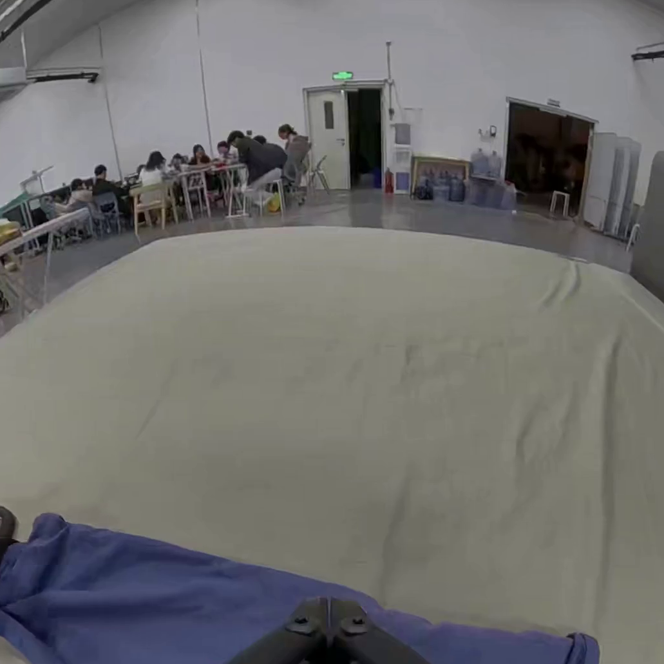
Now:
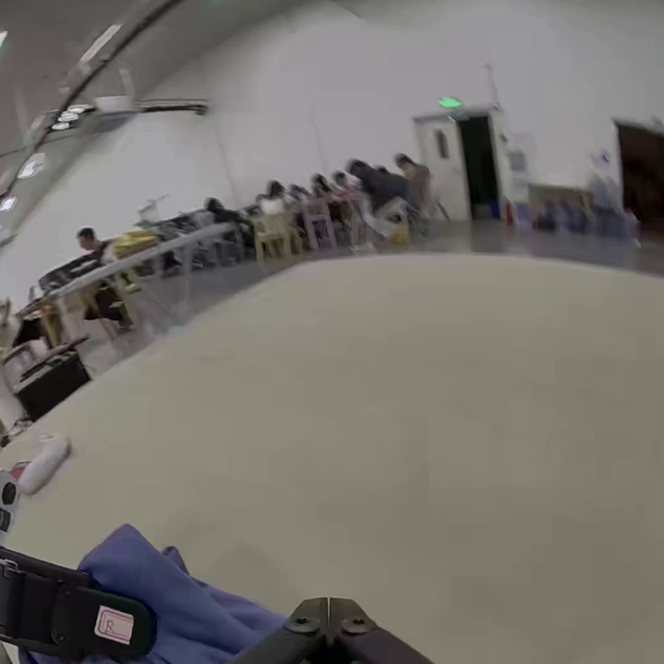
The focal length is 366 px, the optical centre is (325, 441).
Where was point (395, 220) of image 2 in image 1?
[271, 190]
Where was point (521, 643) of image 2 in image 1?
[181, 502]
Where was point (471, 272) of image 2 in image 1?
[286, 246]
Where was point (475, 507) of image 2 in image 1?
[183, 424]
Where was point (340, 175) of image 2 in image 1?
[223, 145]
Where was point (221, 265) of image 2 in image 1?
[98, 237]
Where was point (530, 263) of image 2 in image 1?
[349, 233]
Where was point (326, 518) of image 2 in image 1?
[94, 440]
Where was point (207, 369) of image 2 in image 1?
[49, 347]
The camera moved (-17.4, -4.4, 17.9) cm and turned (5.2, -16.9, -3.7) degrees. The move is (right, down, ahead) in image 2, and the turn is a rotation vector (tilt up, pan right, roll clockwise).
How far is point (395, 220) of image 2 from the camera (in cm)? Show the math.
Same point in image 1: (271, 190)
Lens distortion: too large to triangulate
Estimated depth: about 415.7 cm
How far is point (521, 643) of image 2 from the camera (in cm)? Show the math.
Same point in image 1: (181, 502)
Lens distortion: too large to triangulate
Estimated depth: about 19.8 cm
